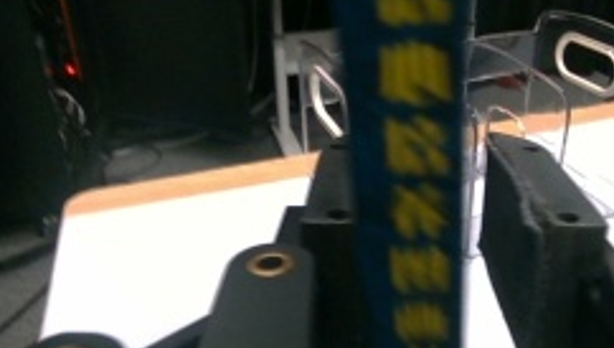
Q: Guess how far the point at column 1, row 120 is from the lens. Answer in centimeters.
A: 145.4 cm from the camera.
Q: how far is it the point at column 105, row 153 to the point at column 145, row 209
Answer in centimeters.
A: Around 159.6 cm.
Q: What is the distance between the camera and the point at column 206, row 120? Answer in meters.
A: The camera is 1.922 m from the point at column 206, row 120.
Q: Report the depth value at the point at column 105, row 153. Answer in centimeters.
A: I'd estimate 198.5 cm.
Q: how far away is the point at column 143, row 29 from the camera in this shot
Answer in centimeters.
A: It's about 183.1 cm away.
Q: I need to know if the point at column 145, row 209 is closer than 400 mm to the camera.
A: No
